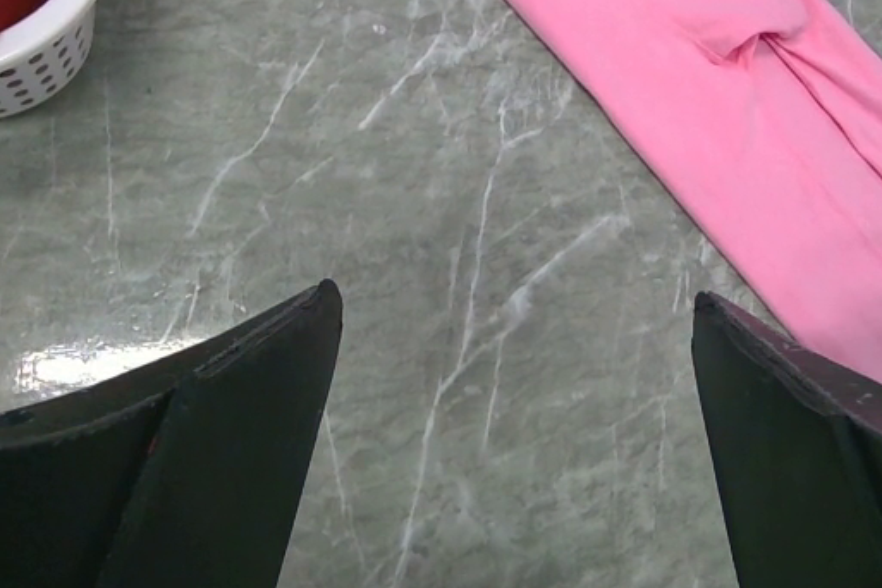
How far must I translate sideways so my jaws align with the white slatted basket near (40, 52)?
18.4 centimetres left
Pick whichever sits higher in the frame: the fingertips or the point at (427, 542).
the fingertips
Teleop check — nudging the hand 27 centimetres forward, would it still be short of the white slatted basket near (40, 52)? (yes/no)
no
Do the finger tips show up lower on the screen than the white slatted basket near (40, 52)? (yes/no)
yes
